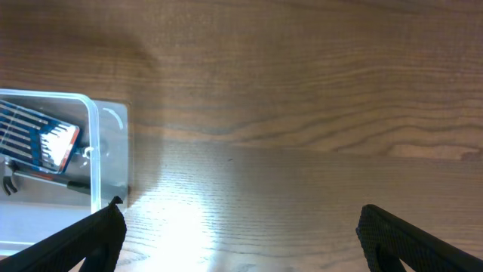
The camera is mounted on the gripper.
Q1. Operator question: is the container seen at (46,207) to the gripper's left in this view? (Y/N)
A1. Y

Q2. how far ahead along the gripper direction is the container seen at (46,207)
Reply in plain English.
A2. In the pointing direction, the distance still to close between the jaws and the container seen at (46,207) is 8.6 in.

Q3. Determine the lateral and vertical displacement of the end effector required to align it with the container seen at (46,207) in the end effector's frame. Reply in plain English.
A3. Aligning the claw with the container seen at (46,207) in the end effector's frame takes 11.8 in left and 7.3 in down.

